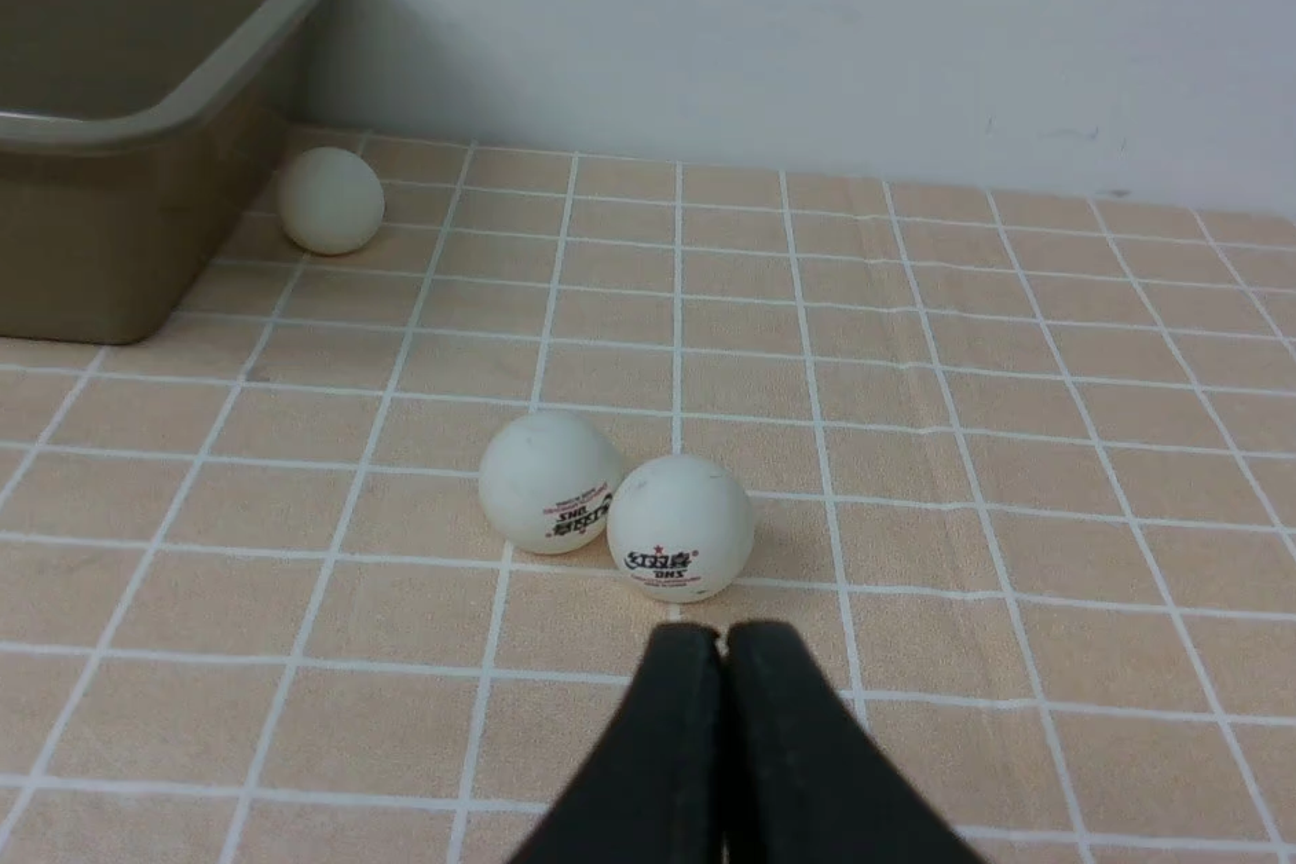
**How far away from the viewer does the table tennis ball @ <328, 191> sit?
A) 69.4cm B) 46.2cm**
B

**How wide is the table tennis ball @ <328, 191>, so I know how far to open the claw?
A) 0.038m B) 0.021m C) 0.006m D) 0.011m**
A

